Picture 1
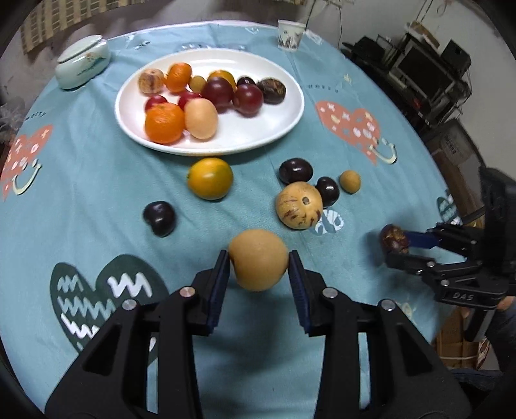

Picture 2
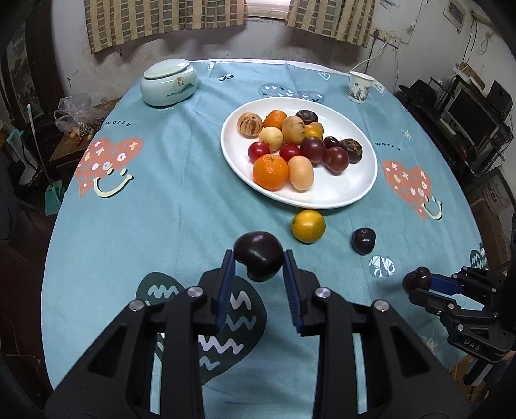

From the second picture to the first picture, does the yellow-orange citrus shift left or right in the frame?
left
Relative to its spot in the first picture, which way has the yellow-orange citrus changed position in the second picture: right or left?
right
